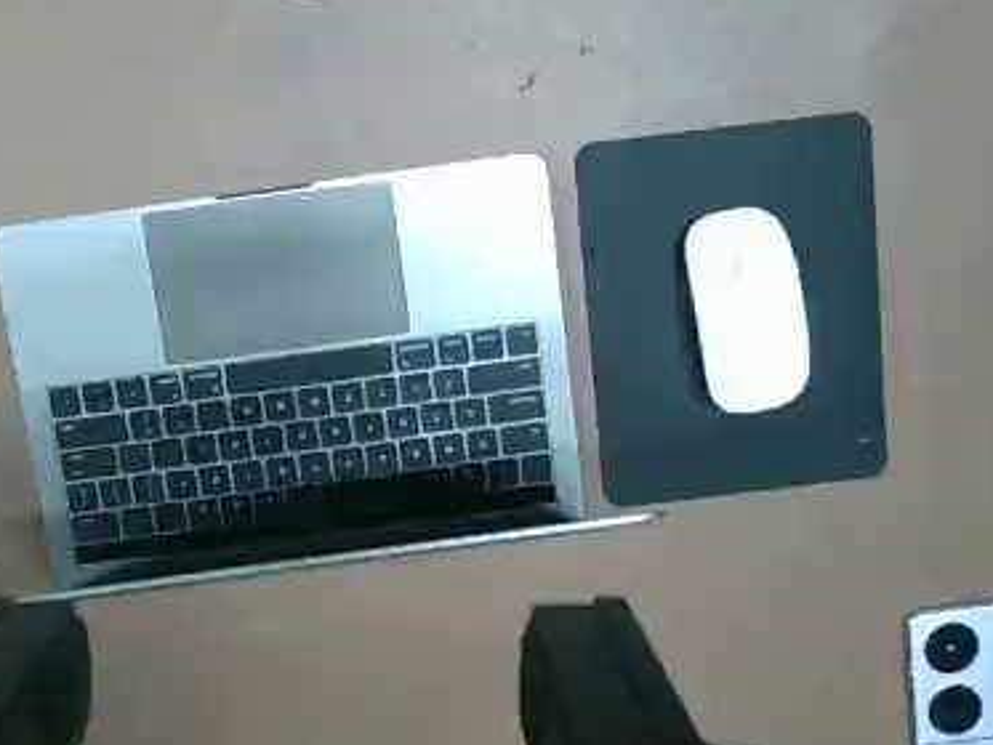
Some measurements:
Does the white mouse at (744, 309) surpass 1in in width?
Yes

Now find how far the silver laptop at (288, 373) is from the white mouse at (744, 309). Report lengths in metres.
About 0.25m

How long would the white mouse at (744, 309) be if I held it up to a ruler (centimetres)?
About 11cm

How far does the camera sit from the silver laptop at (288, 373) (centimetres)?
About 57cm

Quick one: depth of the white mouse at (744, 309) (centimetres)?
About 55cm

